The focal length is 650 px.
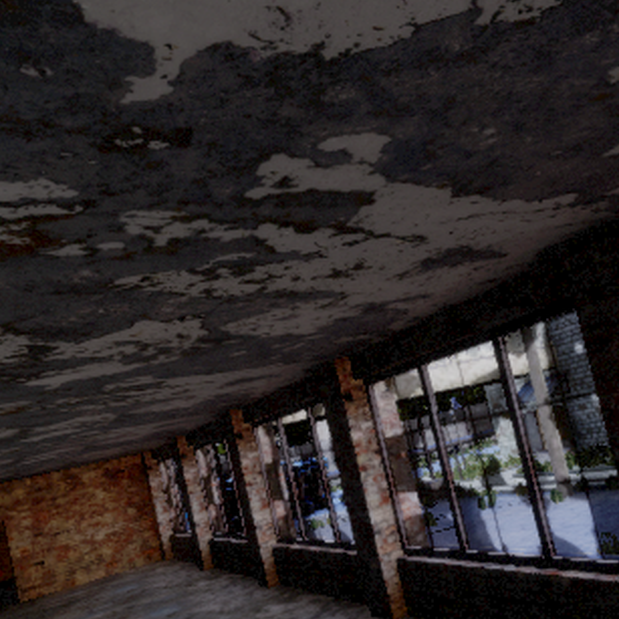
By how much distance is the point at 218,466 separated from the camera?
25.5m

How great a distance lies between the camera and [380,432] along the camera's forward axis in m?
7.70

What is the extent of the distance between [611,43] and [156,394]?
6.51 meters

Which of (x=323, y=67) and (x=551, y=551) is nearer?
(x=323, y=67)

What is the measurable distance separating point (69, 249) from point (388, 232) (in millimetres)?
1429

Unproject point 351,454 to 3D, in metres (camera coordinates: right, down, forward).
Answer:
(0.54, 1.78, 7.71)

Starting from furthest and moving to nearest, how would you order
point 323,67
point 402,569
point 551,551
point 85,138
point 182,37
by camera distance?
point 402,569 > point 551,551 > point 85,138 > point 323,67 > point 182,37

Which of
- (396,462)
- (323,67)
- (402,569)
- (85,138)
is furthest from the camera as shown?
(396,462)

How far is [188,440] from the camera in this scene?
1570 centimetres

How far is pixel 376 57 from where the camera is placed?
1799mm

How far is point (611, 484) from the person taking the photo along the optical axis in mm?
17772

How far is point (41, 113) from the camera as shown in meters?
1.85

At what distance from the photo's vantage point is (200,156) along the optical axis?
7.22 feet

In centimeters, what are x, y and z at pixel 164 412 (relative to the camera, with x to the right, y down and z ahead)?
(-198, 153, 975)

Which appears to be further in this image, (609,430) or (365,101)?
(609,430)

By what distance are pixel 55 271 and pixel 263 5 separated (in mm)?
1822

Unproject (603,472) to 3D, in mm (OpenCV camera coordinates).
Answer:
(10807, 6000, 21640)

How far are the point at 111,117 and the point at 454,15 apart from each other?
935mm

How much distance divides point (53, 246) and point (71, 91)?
42.8 inches

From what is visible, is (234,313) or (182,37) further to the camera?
(234,313)

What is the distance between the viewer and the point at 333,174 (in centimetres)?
250

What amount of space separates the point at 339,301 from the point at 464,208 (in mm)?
1698

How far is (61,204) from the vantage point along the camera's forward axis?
7.83 ft
